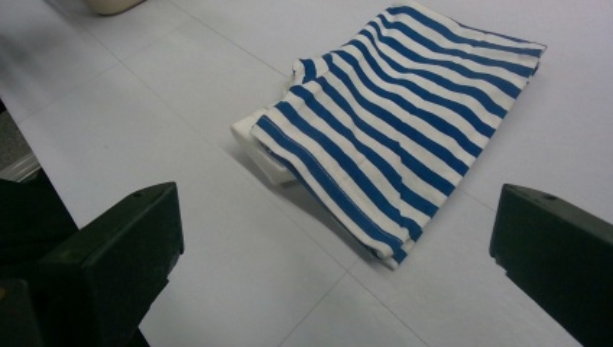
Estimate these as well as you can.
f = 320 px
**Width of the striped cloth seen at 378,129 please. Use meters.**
About 0.14 m

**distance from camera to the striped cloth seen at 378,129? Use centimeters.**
About 22 cm

